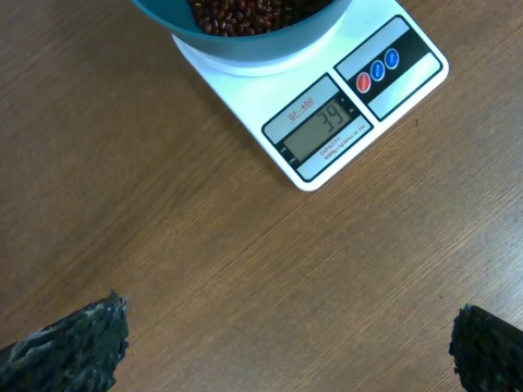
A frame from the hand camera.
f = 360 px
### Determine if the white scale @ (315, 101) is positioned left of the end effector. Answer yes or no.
No

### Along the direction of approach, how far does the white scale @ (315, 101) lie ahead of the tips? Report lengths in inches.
8.0in

